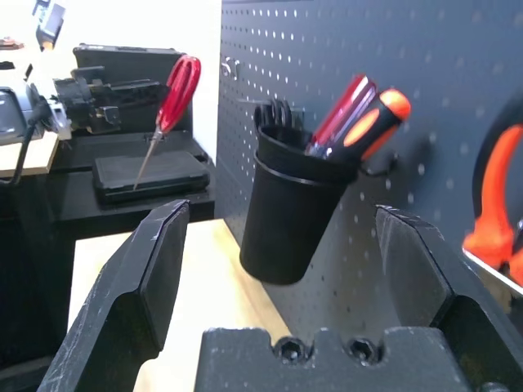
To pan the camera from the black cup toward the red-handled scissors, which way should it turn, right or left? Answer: Left.
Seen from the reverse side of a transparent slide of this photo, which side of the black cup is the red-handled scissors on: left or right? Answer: Right.
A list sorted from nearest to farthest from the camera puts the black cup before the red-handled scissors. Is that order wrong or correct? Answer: Correct.
